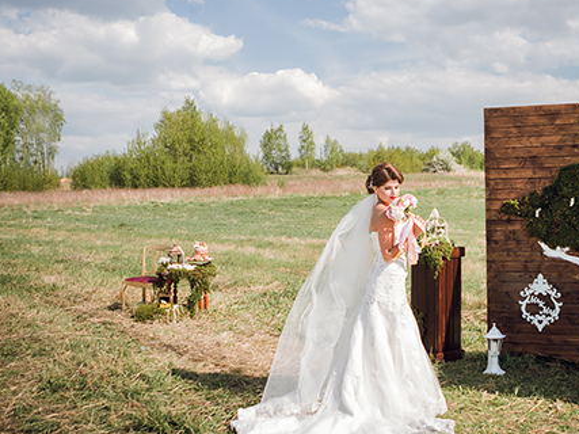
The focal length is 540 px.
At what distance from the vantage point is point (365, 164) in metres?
66.5

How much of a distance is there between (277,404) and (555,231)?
3.91m

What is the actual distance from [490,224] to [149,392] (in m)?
4.60

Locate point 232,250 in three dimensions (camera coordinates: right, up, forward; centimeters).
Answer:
(-165, -99, 1743)

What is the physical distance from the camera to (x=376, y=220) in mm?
5483

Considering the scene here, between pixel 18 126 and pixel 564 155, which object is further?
pixel 18 126

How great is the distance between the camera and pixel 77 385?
6.78 m

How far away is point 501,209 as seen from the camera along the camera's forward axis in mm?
6784

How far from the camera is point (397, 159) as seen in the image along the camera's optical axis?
5888 cm

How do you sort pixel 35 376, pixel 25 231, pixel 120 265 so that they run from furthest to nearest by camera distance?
pixel 25 231 → pixel 120 265 → pixel 35 376

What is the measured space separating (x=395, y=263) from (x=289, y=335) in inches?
52.7

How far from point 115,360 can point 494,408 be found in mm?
4751

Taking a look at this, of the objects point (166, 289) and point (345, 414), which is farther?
point (166, 289)

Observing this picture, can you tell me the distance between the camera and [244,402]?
19.7ft

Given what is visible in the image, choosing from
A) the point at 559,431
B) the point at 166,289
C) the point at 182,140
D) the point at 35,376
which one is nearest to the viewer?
the point at 559,431

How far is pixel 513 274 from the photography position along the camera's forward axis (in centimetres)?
678

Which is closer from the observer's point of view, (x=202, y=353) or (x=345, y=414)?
(x=345, y=414)

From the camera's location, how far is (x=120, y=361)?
743cm

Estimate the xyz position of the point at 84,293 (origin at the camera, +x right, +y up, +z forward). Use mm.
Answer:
(-3962, -1479, 11781)

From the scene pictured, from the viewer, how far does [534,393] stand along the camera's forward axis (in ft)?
18.5

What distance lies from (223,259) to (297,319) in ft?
32.1

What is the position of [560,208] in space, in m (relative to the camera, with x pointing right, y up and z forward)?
(3.40, 0.10, 6.31)

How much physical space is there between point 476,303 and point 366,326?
216 inches
